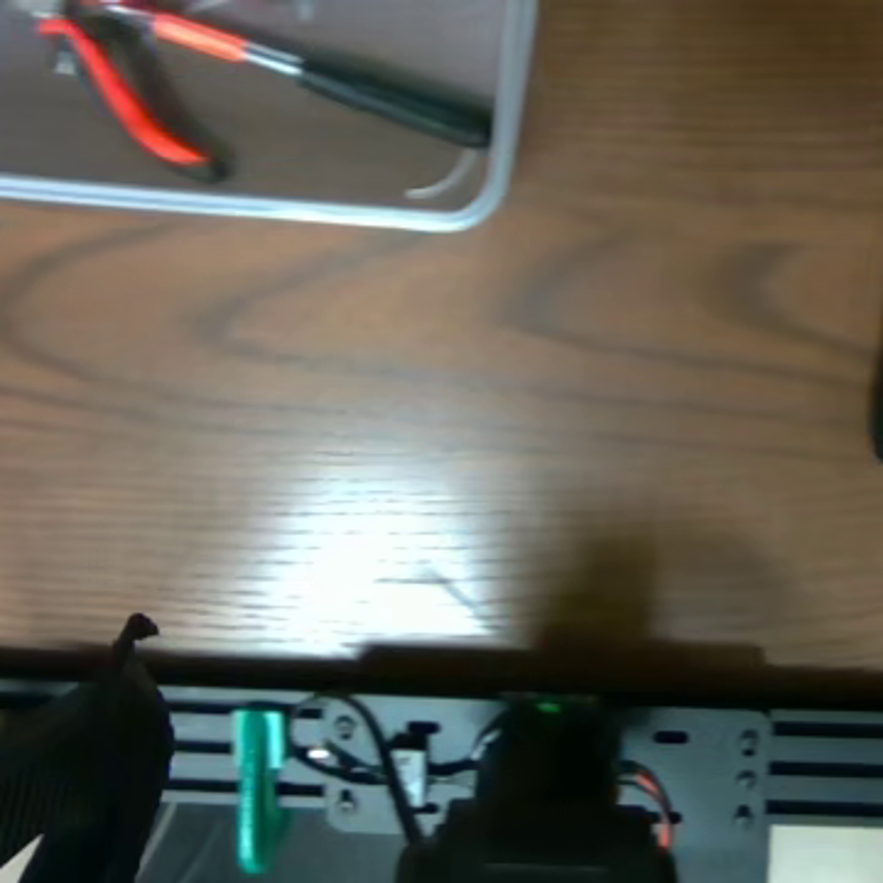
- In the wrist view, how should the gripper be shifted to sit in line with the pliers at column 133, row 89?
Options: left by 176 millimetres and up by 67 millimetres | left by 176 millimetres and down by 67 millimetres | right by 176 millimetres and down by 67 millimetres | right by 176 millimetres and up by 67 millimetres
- left by 176 millimetres and up by 67 millimetres
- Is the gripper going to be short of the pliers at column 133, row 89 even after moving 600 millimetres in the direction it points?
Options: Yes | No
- No
